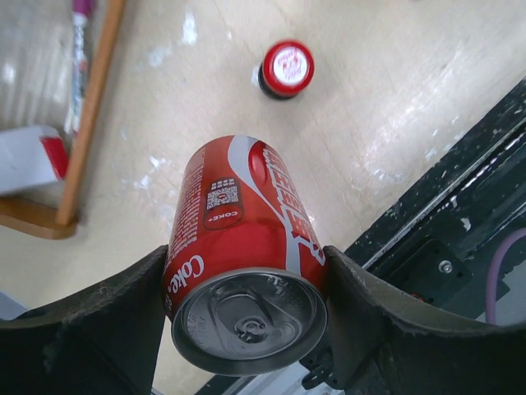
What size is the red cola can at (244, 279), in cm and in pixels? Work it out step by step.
Physical span: about 11.6 cm
Edges: (244, 136), (244, 374)
Span in the image = 374 - 136 = 238 px
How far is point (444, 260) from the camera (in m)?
0.33
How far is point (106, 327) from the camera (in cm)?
8.3
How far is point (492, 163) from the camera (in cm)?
31.2
